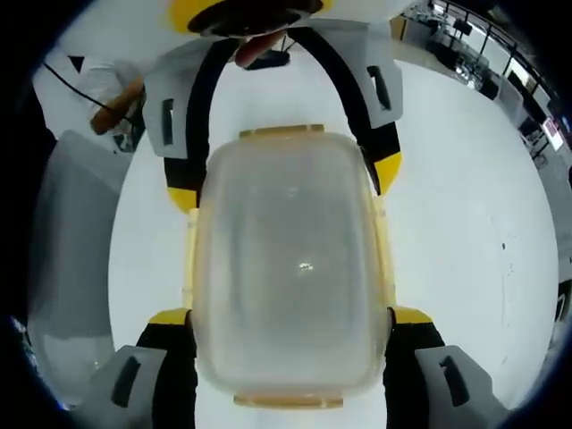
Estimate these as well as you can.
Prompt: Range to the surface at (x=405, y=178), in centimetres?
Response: Roughly 19 cm from the viewpoint.

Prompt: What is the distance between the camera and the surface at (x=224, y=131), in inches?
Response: About 9 in.

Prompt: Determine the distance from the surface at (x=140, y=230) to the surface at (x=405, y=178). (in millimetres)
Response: Roughly 334 mm in a straight line.

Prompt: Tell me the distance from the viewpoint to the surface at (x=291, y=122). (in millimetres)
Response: The depth is 225 mm.

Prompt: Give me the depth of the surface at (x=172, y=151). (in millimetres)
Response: Looks like 80 mm.

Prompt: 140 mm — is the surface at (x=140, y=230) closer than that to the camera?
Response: No

